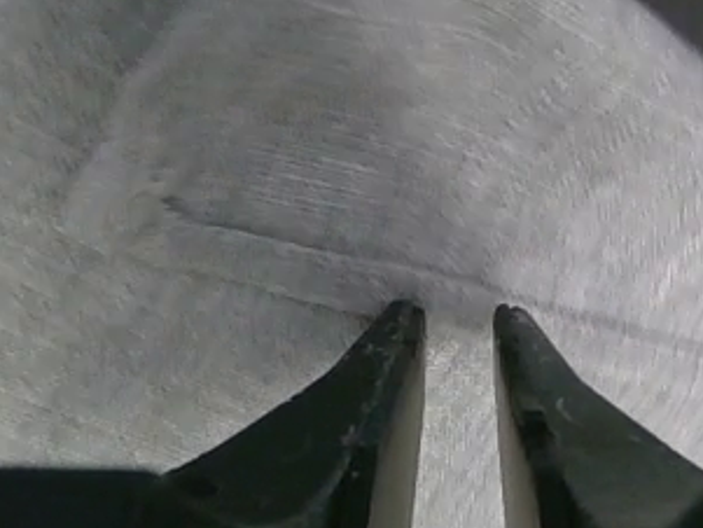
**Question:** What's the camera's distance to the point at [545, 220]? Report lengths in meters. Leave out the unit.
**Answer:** 0.154

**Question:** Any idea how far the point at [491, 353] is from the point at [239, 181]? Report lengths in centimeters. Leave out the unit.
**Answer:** 5.8

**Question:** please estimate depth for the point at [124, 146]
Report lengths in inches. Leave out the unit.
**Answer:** 4.9

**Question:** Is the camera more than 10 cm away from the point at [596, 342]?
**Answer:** yes

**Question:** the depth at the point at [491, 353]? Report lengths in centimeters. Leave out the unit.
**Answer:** 16.3

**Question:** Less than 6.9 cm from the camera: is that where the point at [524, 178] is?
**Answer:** no

